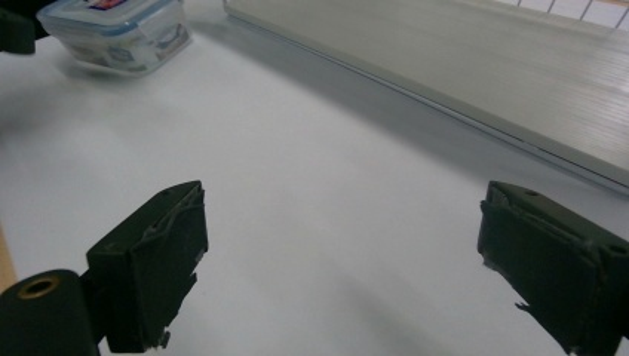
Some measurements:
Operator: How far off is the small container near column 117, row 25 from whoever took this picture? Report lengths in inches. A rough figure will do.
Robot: 11
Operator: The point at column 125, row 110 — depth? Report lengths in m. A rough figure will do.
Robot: 0.27
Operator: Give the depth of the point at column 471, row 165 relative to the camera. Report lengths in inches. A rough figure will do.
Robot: 8
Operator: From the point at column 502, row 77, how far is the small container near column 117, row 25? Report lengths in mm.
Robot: 308
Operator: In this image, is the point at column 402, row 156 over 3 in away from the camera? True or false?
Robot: True
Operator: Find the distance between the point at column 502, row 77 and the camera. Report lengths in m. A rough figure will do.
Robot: 0.23
